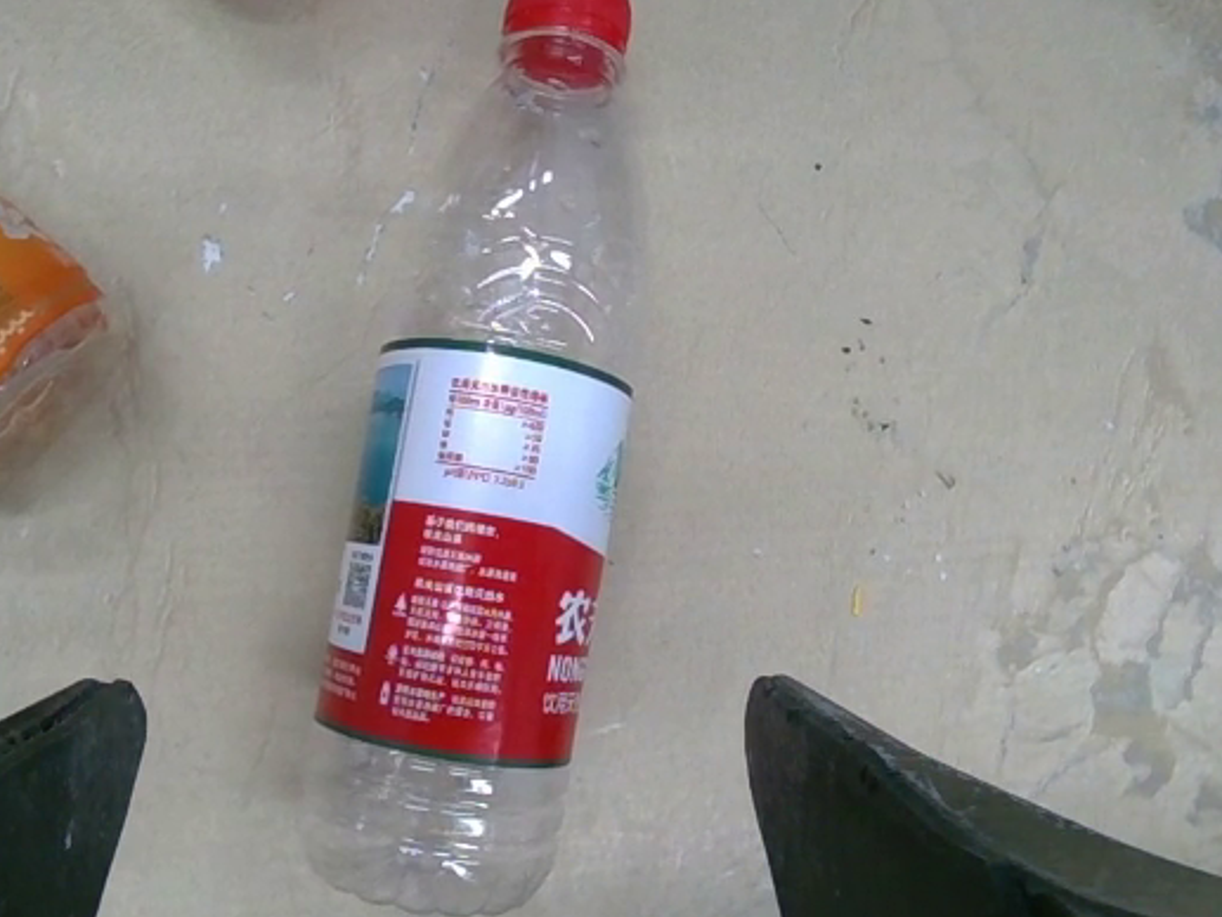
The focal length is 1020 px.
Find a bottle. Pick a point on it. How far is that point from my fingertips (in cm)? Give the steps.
Where the fingertips would meet: at (439, 698), depth ≈ 14.8 cm
Bottle: at (499, 398), depth ≈ 22.3 cm
Forward = object depth − fingertip depth = 22.3 − 14.8 = 7.5 cm
Right of the fingertips ≈ 1.0 cm
Down from the fingertips ≈ -5.3 cm
Distance = √(forward² + right² + down²) = √(7.5² + 1.0² + (-5.3)²) = 9.2 cm
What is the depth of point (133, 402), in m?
0.264
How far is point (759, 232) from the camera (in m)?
0.308
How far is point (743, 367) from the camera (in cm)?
30.6
